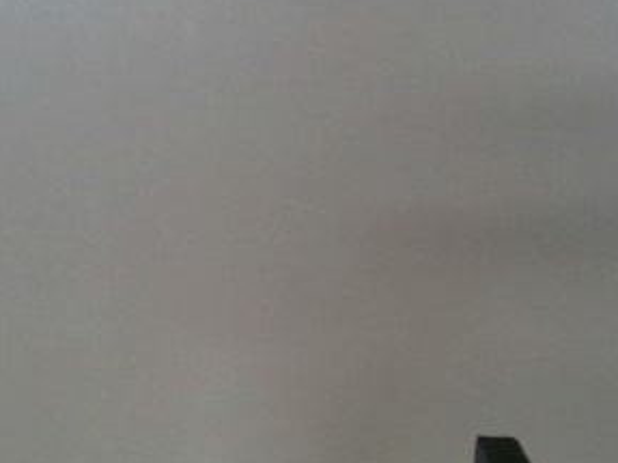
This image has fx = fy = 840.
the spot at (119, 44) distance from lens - 0.610 m
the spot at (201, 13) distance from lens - 0.604 m
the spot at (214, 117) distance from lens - 0.625 m
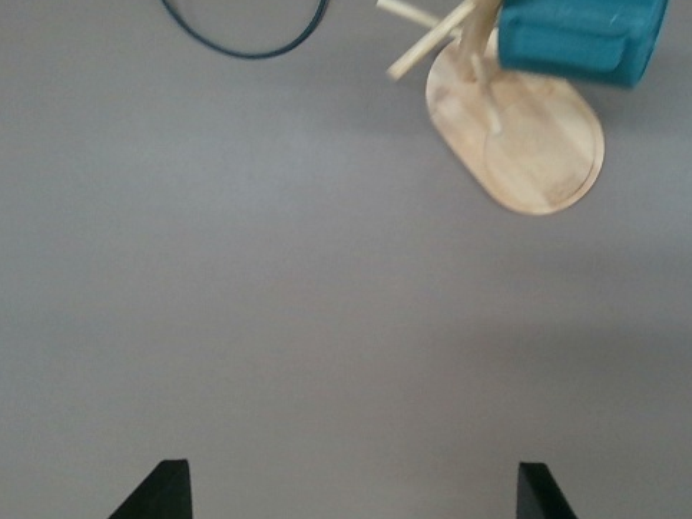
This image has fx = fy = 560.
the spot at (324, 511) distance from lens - 0.683 m
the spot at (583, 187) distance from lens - 0.592 m
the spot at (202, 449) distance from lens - 0.699 m
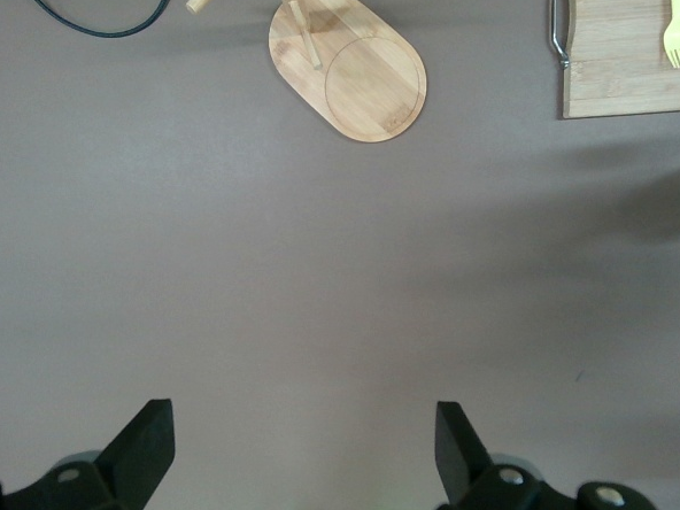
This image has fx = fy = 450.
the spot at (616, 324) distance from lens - 0.628 m
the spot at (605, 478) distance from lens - 0.670 m
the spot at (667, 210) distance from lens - 0.599 m
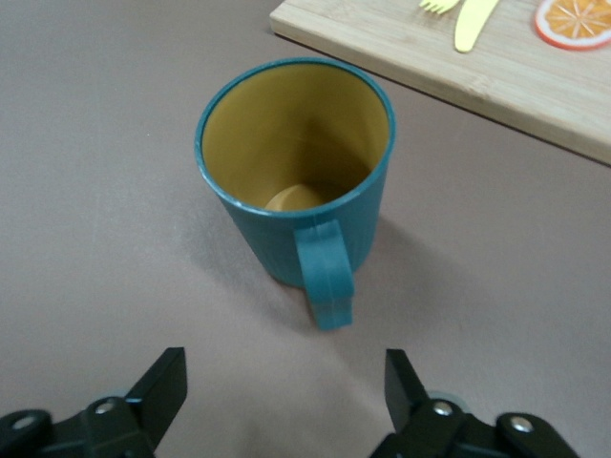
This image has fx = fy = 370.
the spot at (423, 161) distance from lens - 0.252 m
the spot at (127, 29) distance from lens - 0.358 m
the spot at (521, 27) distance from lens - 0.278 m
